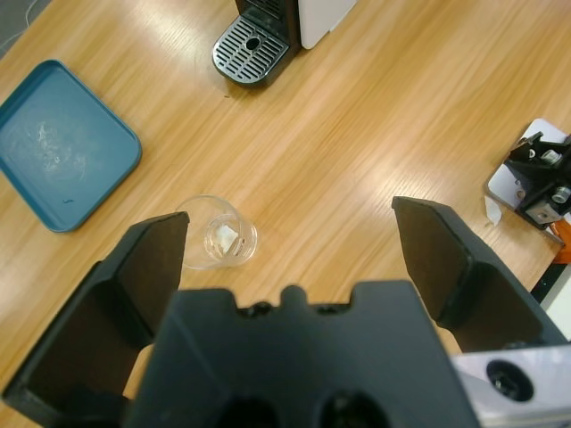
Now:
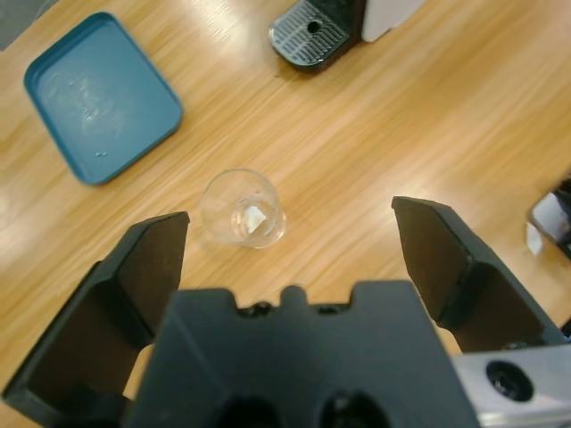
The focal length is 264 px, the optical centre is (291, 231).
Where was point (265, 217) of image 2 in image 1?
[237, 234]
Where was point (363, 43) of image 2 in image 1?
[304, 51]
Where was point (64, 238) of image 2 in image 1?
[47, 288]
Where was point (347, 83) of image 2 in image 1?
[294, 92]
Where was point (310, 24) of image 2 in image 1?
[249, 41]
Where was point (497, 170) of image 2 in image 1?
[448, 152]
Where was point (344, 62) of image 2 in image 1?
[289, 73]
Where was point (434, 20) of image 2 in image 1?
[367, 17]
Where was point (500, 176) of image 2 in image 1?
[452, 157]
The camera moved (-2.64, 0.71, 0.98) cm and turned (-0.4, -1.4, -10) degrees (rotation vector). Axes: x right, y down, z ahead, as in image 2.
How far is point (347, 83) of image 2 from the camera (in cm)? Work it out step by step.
Same point in image 1: (294, 92)
Lens distortion: small
Corrected for the turn = (294, 92) rotated by (0.4, 1.4, 10) degrees = (325, 93)
Shift in x = 325 - 347 = -22 px
Pixels from centre = 325 - 291 = 34 px
Depth = (focal length × move right - pixels from centre × move ahead) / shift = (264 × (-2.64) - 34 × 0.98) / (-22) = (-696.96 - 33.32) / (-22) = -730.28 / (-22) = 33.2 cm
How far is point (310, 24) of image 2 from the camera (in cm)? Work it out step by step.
Same point in image 1: (249, 41)
Lens distortion: small
Corrected for the turn = (249, 41) rotated by (0.4, 1.4, 10) degrees = (289, 35)
Shift in x = 289 - 310 = -21 px
Pixels from centre = 289 - 291 = -2 px
Depth = (focal length × move right - pixels from centre × move ahead) / shift = (264 × (-2.64) - (-2) × 0.98) / (-21) = (-696.96 - (-1.96)) / (-21) = -695 / (-21) = 33.1 cm
